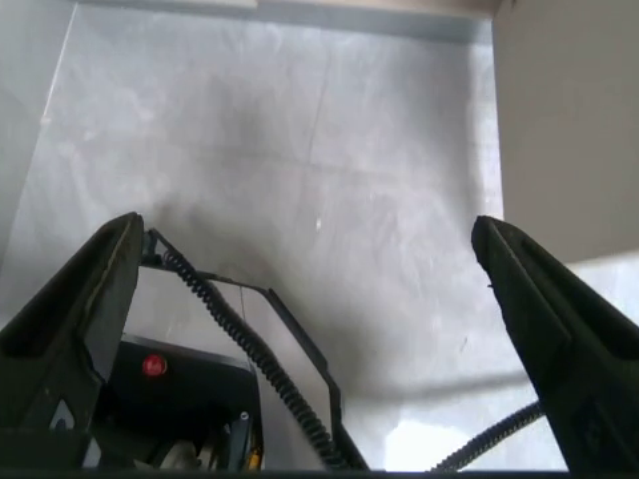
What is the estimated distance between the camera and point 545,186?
0.496 meters

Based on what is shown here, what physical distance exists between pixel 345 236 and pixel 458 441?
0.362 m

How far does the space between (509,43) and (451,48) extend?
0.206 m

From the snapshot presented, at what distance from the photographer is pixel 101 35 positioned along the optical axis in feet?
2.814

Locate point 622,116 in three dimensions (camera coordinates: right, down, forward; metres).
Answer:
(0.238, -0.097, 0.366)

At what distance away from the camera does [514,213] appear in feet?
1.889

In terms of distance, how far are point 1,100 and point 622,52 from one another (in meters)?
0.890

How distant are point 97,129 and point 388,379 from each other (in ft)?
2.345

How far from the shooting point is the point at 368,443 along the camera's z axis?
0.694 metres

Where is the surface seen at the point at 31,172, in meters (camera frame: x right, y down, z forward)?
(-0.575, -0.135, 0.819)

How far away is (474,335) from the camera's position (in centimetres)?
71.2

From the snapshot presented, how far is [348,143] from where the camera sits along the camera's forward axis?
0.786 metres

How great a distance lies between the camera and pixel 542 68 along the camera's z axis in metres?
0.510

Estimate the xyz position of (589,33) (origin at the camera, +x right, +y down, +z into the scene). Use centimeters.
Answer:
(24.2, -18.6, 41.4)

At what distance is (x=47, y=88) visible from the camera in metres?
0.821

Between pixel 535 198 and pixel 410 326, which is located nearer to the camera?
pixel 535 198

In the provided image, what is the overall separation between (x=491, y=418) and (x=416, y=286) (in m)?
0.226

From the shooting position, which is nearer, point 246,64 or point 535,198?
point 535,198

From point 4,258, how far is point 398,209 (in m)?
0.755

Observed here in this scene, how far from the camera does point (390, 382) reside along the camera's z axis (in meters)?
0.707

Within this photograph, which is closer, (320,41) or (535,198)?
(535,198)
